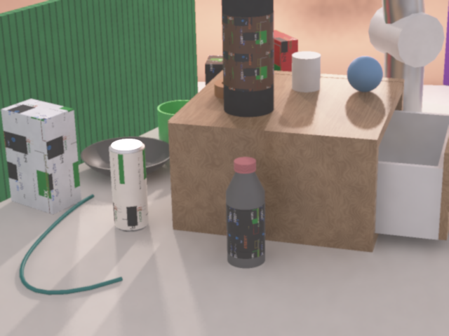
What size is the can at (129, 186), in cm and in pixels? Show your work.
Actual size ≈ 14.1 cm
Edges: (126, 139), (132, 231)
Size in the image = √((132 − 126)² + (231 − 139)²) = 92 px
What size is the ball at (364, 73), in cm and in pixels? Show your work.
Actual size ≈ 5.6 cm
Edges: (364, 56), (364, 92)
Size in the image = 92 − 56 = 36 px
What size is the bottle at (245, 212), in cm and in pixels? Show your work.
Actual size ≈ 15.7 cm
Edges: (245, 157), (245, 267)
Size in the image = 267 − 157 = 110 px
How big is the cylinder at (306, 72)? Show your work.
Actual size ≈ 6.6 cm
Edges: (306, 51), (306, 92)
Size in the image = 92 − 51 = 41 px
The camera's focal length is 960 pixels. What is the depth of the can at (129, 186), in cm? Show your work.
Distance from the camera = focal length × actual size ÷ size in the image = 960 × 14.1 ÷ 92 = 147.1 cm
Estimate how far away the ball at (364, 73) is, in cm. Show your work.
Distance from the camera = focal length × actual size ÷ size in the image = 960 × 5.6 ÷ 36 = 149.3 cm
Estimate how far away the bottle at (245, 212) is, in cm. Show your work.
Distance from the camera = focal length × actual size ÷ size in the image = 960 × 15.7 ÷ 110 = 137.0 cm
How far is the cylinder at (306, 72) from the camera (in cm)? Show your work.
Distance from the camera = focal length × actual size ÷ size in the image = 960 × 6.6 ÷ 41 = 154.5 cm
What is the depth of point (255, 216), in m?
1.320
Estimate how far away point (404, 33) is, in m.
1.690
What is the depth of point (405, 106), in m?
1.767
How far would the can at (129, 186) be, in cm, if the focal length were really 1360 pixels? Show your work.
Distance from the camera = focal length × actual size ÷ size in the image = 1360 × 14.1 ÷ 92 = 208.4 cm
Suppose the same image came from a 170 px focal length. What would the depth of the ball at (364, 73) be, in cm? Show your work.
Distance from the camera = focal length × actual size ÷ size in the image = 170 × 5.6 ÷ 36 = 26.4 cm
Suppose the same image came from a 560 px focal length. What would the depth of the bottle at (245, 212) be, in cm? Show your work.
Distance from the camera = focal length × actual size ÷ size in the image = 560 × 15.7 ÷ 110 = 79.9 cm
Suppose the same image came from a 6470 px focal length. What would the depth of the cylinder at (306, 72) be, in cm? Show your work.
Distance from the camera = focal length × actual size ÷ size in the image = 6470 × 6.6 ÷ 41 = 1041.5 cm
